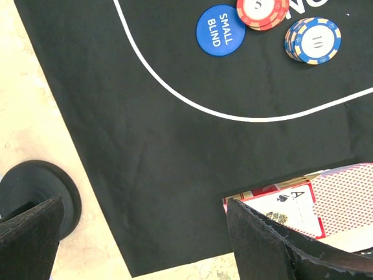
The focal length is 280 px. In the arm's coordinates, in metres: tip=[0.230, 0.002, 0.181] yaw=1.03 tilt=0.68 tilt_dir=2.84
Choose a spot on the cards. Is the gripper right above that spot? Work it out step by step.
Cards: at (333, 201)
Spot straight below the gripper: (179, 152)
Offset right in the picture ≈ 0.160 m
Offset up in the picture ≈ -0.041 m
Picture right, in the arm's axes = (cos(yaw), sin(yaw)) = (cos(1.03), sin(1.03)) = (0.515, 0.857)
Picture up, in the arm's axes = (-sin(yaw), cos(yaw)) = (-0.857, 0.515)
Move = offset right * picture right + offset up * picture up = 0.160 * (0.515, 0.857) + (-0.041) * (-0.857, 0.515) = (0.118, 0.116) m
New position = tip + move = (0.230, 0.002) + (0.118, 0.116) = (0.348, 0.118) m
Length of the move = sqrt(0.118^2 + 0.116^2) = 0.165 m
Lined up (within 0.02 m)? 0.165 >= 0.02, so no
